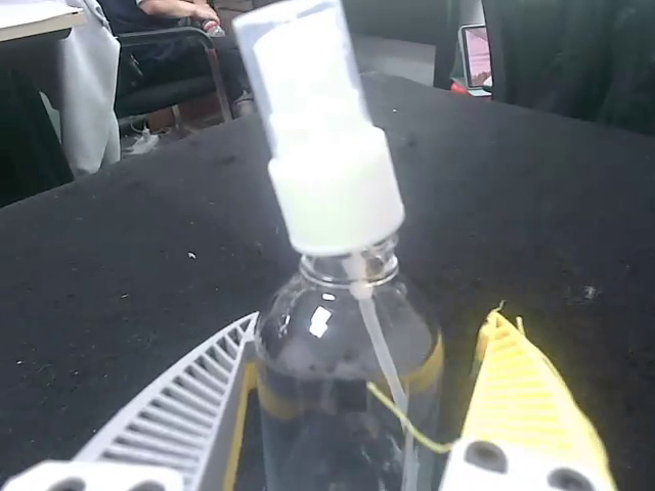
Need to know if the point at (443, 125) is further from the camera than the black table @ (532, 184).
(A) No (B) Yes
B
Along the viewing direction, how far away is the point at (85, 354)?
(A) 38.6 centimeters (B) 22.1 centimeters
B
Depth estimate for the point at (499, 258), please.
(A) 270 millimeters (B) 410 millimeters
A
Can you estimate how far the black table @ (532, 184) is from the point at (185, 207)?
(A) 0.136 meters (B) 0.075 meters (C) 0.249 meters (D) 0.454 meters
C
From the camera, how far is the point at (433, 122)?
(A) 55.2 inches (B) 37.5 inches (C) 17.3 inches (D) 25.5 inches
C
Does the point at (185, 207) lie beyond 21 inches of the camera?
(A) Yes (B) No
B
